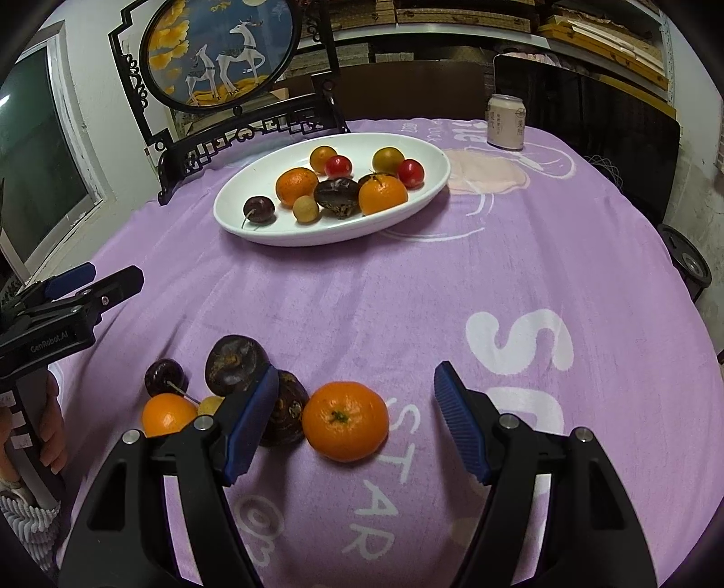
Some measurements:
Operator: At what distance from the camera does the loose tangerine near (345, 421) appear? Tell me briefly.
Robot: 107 millimetres or so.
Operator: Going by depth from the camera, is the surface at (201, 410) the nearer one relative to the purple cloth near (453, 281)? True or false?
Robot: true
Operator: I want the one farther from the camera, the surface at (237, 175) or the surface at (472, 70). Answer in a sentence.
Robot: The surface at (472, 70) is deeper.
Operator: Say the depth of the surface at (439, 315). Answer in a sentence.
Robot: Its depth is about 170 millimetres.
